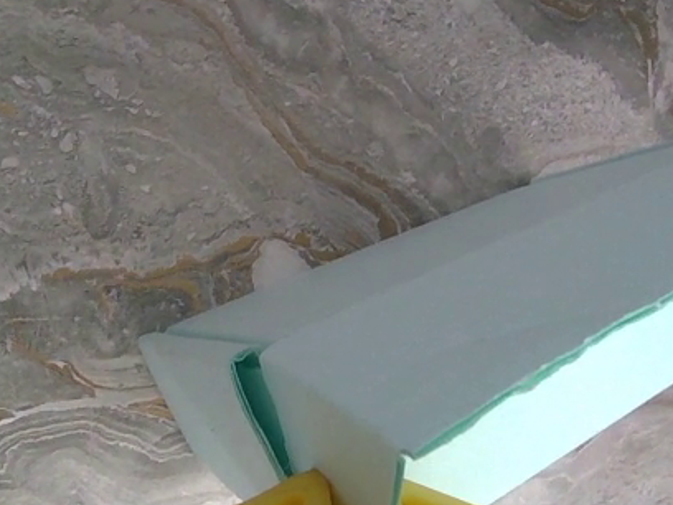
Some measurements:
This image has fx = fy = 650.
closer one (the point at (584,129), the point at (362,370)) ... point at (362,370)
the point at (535,281) distance from lens (centimetres) ... 11
proximity winner the point at (621,103) vs the point at (37,45) ... point at (37,45)
